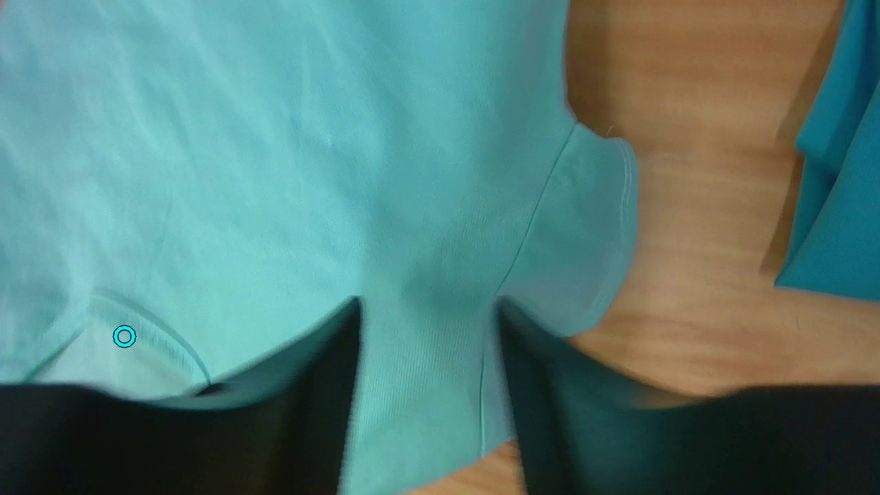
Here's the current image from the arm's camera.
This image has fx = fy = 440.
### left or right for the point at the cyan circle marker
left

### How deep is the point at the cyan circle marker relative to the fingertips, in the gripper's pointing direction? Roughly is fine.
98 mm

